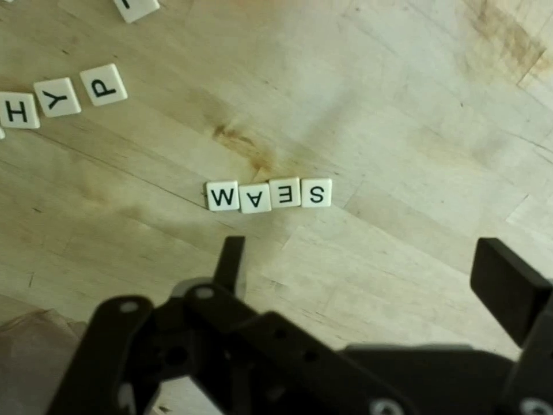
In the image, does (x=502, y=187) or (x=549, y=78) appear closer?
(x=549, y=78)

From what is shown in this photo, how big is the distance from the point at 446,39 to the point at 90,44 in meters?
0.188

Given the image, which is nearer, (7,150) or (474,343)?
(7,150)

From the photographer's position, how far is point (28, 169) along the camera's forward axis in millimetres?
244

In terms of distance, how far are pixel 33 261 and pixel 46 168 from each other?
6.7 cm

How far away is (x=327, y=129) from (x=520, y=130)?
0.392ft

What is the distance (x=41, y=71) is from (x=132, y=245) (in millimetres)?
112

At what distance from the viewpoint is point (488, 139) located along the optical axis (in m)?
0.259

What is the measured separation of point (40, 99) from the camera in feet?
0.729

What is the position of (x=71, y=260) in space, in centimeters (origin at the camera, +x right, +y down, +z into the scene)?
(-13.2, 3.4, 27.3)

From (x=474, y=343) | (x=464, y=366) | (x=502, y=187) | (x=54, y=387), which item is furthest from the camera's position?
(x=474, y=343)

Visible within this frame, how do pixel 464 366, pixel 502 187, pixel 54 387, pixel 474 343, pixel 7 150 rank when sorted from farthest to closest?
pixel 474 343
pixel 54 387
pixel 502 187
pixel 7 150
pixel 464 366

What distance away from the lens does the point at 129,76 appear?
0.740 feet

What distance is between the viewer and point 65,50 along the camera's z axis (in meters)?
0.217

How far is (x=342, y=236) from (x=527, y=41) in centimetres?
15.4

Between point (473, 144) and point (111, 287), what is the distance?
0.823 feet

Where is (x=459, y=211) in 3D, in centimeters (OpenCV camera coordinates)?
(12.2, 0.3, 28.1)

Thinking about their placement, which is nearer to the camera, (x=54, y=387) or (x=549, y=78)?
(x=549, y=78)

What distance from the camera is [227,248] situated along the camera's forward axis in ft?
0.476

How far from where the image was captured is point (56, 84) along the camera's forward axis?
0.220 m

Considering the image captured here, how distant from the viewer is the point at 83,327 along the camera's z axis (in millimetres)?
297

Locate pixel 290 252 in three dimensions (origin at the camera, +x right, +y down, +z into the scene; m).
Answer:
(0.009, 0.030, 0.284)

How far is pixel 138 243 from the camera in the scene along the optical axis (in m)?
0.271
